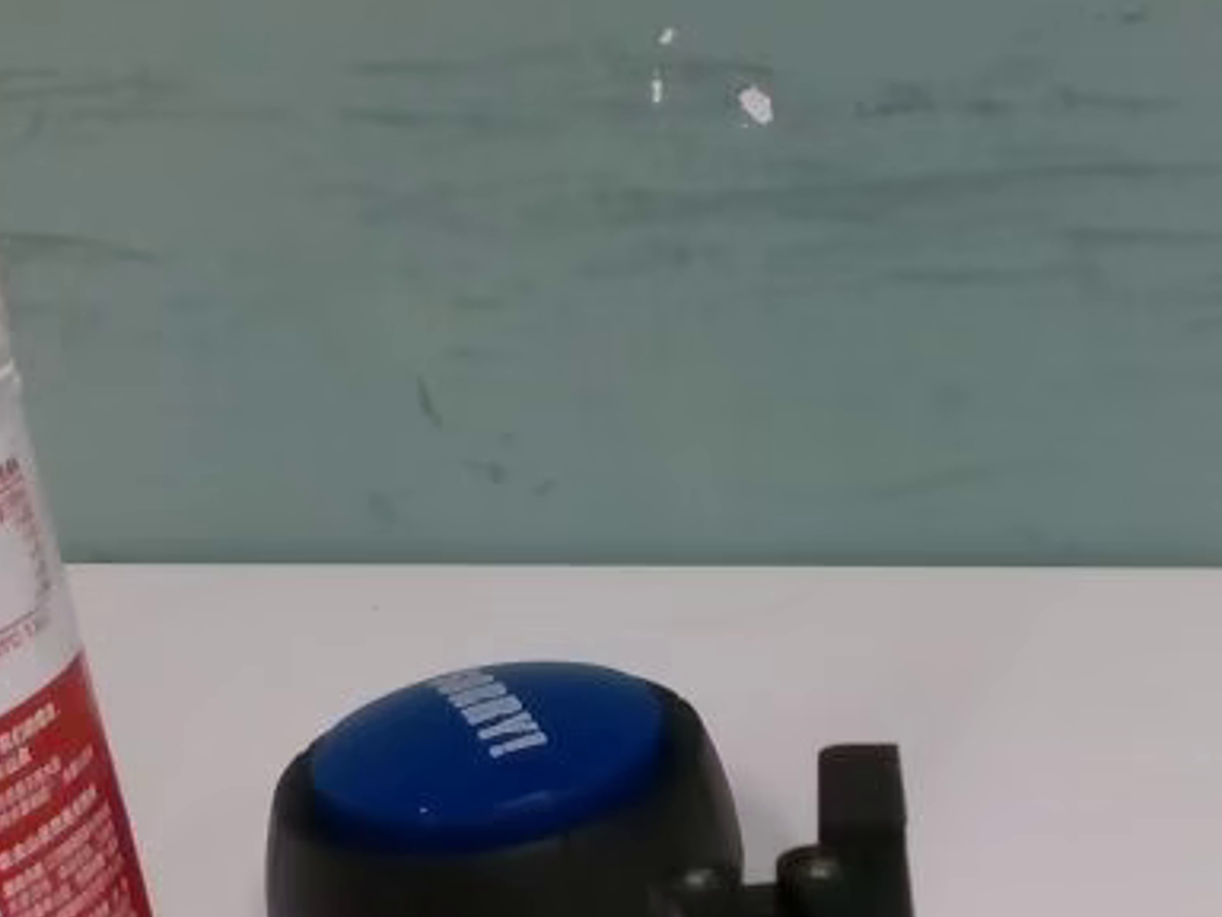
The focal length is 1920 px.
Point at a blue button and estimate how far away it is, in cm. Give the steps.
Location: (488, 756)
Edge pixels: (316, 786), (661, 729)
Span in the image = sqrt((661 - 316)^2 + (786 - 729)^2) = 350 px
Actual span ≈ 6.2 cm
Distance from the camera = focal length * actual span / span in the image = 1920 * 6.2 / 350 = 34.0 cm
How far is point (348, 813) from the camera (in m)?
0.333
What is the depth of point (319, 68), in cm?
51.4
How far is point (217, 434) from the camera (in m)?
0.562
